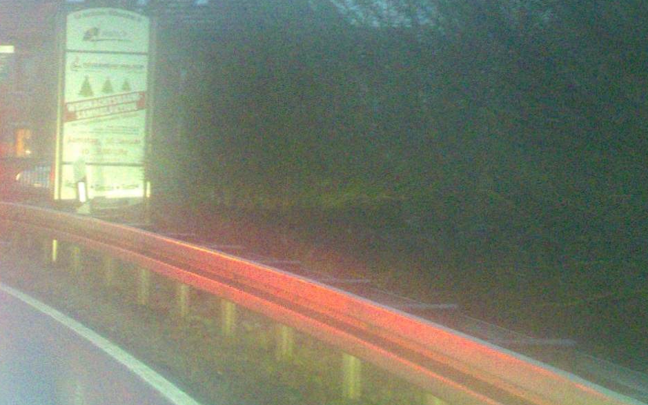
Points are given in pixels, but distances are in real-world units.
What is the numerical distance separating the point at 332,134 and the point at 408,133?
1.21 m

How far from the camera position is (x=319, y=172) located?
23.7m

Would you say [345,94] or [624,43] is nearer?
[624,43]

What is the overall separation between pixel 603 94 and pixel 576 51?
0.83 m

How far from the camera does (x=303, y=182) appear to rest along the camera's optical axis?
23550mm

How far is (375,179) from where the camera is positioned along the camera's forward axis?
22967 mm

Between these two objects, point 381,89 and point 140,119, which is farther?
point 140,119

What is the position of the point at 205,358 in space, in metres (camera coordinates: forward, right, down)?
(15.60, -0.78, 1.02)

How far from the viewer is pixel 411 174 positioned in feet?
75.0

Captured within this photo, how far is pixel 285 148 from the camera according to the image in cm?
2393

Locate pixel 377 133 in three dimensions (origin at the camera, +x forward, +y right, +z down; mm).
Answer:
(22697, 511, -657)

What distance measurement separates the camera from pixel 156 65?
27.8 m

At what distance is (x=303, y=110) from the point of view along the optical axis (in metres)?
23.8

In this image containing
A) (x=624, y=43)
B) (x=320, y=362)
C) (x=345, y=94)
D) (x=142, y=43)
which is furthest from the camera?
(x=142, y=43)

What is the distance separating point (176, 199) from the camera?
91.3 ft

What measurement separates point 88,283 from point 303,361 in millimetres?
7951

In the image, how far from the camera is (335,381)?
578 inches

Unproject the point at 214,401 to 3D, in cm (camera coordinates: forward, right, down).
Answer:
(1358, -63, 113)

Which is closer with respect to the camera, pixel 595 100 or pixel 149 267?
pixel 595 100

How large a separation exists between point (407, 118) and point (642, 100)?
28.7 feet

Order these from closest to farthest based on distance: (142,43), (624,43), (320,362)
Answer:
1. (624,43)
2. (320,362)
3. (142,43)

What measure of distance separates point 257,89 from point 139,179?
519 cm

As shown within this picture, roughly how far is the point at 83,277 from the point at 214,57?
438 centimetres
